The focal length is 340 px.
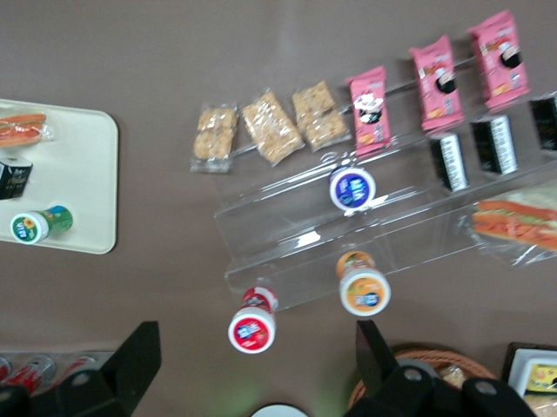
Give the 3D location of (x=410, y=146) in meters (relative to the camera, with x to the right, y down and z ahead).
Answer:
(0.218, -0.107, 0.570)

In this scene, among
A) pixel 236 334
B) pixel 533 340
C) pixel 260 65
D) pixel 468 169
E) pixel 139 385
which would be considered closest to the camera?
pixel 139 385

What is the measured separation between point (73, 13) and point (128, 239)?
1.323 ft

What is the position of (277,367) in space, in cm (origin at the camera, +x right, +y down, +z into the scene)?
(-1.0, 32.1, 67.2)

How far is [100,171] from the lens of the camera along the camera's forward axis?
2.013 ft

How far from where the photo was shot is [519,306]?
0.61m

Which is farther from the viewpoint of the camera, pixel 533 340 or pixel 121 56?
pixel 533 340

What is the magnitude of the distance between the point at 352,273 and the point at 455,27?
43.7 centimetres

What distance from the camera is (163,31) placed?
0.56 metres

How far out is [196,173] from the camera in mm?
605

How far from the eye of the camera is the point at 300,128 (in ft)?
1.78

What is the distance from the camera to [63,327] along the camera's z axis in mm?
685

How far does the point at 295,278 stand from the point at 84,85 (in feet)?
1.69

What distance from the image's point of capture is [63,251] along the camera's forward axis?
653 millimetres

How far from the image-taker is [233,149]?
586 mm

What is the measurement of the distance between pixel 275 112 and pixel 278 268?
0.28 m

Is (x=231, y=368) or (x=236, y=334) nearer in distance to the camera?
(x=236, y=334)

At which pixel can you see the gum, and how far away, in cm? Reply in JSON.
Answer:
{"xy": [39, 222], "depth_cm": 55.4}
